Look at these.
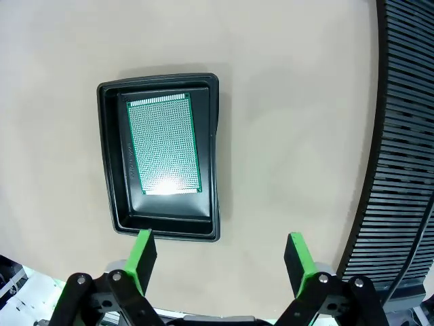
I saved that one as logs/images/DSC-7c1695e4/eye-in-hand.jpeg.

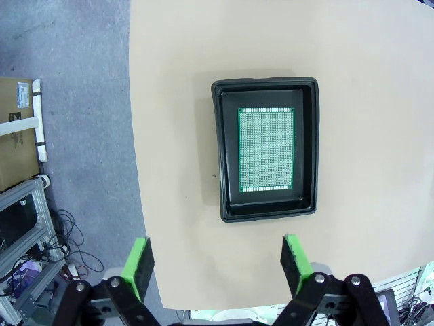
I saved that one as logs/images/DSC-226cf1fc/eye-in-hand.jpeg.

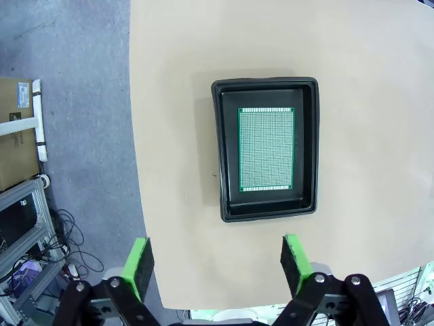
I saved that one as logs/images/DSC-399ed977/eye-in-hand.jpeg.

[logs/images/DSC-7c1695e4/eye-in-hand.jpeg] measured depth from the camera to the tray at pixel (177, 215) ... 30.8 cm
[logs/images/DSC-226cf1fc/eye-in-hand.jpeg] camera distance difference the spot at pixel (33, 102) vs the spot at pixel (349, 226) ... 72.9 cm
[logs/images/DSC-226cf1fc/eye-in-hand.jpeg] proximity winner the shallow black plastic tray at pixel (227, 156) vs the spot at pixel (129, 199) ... the shallow black plastic tray at pixel (227, 156)
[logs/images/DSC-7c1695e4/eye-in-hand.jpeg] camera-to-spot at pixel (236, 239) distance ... 31.0 cm
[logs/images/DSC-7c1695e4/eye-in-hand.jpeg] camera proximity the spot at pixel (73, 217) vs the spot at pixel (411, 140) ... the spot at pixel (411, 140)
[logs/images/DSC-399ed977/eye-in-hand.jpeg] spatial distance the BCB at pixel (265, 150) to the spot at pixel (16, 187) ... 129.4 cm
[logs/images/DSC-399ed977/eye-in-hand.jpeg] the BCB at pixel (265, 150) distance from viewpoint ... 33.8 cm
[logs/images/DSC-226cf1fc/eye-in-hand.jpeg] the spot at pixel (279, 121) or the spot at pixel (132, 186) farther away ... the spot at pixel (132, 186)
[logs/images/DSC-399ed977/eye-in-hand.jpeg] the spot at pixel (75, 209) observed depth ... 132.2 cm
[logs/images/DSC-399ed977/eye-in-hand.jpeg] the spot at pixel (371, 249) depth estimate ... 39.3 cm
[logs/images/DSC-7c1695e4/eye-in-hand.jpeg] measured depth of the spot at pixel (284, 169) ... 27.4 cm
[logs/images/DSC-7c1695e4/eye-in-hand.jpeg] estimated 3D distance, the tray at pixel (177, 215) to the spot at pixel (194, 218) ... 2.2 cm
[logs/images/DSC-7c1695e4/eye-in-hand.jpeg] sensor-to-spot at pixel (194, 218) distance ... 30.6 cm
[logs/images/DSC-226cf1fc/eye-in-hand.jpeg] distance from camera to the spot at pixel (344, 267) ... 40.1 cm
